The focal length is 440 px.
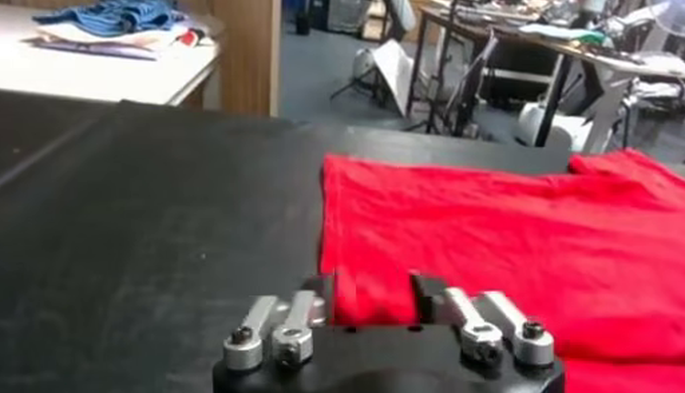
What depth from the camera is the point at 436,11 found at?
2.757m

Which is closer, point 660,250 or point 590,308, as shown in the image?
point 590,308

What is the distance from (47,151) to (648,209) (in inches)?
24.52

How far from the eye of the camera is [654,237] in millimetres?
407

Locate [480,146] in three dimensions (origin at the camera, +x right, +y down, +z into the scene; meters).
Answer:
(0.185, -0.067, 0.577)

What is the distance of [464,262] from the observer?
343mm

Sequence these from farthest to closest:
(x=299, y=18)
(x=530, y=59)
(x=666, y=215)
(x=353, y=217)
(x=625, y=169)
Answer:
(x=299, y=18) → (x=530, y=59) → (x=625, y=169) → (x=666, y=215) → (x=353, y=217)

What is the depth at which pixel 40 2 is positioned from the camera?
45.12 inches

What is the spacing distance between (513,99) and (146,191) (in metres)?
3.908

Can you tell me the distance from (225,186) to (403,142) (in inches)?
9.54

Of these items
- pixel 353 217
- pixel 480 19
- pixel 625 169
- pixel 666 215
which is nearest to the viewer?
pixel 353 217

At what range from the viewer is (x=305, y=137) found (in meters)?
0.530

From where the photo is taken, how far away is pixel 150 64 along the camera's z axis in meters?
0.744

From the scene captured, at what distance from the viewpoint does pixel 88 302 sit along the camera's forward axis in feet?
0.870

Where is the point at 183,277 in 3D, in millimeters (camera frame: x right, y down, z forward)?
(-104, 53, 294)

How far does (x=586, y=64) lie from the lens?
2724 millimetres

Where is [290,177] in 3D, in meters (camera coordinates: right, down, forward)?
(-0.051, -0.020, 0.438)

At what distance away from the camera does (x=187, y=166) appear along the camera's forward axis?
43.1cm

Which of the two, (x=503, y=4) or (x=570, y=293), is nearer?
(x=570, y=293)

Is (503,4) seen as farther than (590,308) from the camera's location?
Yes

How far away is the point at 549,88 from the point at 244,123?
3768mm

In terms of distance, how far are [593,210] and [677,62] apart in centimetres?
142.4

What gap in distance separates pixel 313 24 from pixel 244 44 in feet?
18.140
